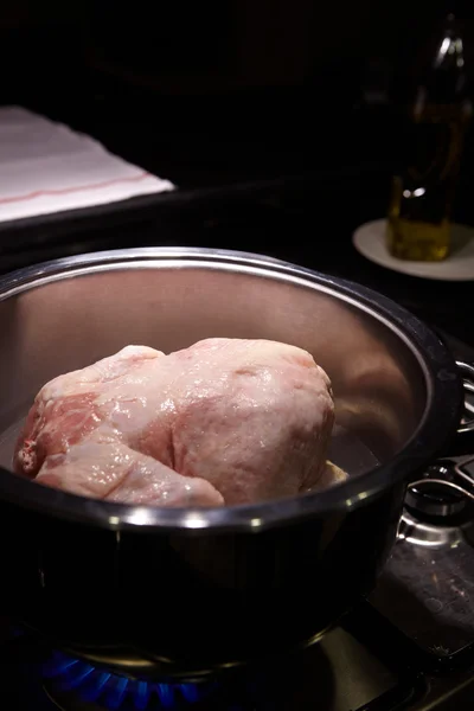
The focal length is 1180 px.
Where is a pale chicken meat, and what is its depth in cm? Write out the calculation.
Pixel: (184, 426)
Edges: (18, 440), (333, 414)
Span in pixels = √((333 - 18)² + (440 - 414)²) = 316 px
Real span ≈ 19.5 cm
Depth = focal length · real span / span in pixels = 1180 · 19.5 / 316 = 72.8 cm
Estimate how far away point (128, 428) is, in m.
0.714
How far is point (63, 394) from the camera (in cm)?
74.5
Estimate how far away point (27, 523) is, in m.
0.618
